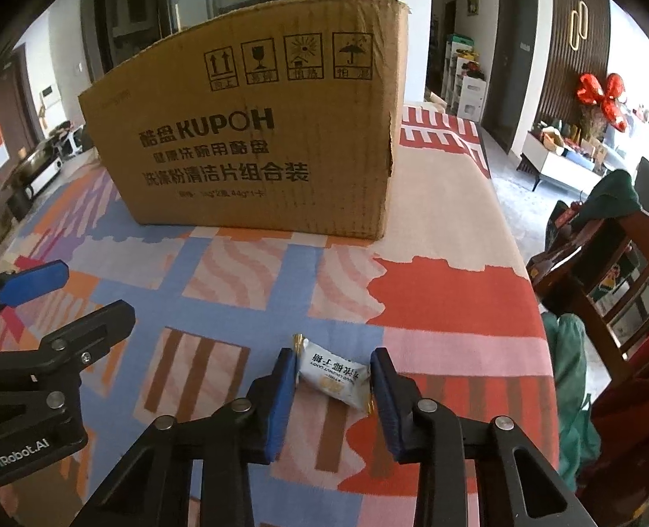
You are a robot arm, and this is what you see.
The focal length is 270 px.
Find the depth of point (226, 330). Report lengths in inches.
I'd say 5.4 in.

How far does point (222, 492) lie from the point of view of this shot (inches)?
Point (222, 492) sits about 1.6 in away.

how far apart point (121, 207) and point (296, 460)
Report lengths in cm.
The distance is about 32.1 cm.

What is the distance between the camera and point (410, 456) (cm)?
Its depth is about 5.8 cm.

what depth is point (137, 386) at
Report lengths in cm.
11.4 cm, roughly.

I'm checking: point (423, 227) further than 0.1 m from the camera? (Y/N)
Y.

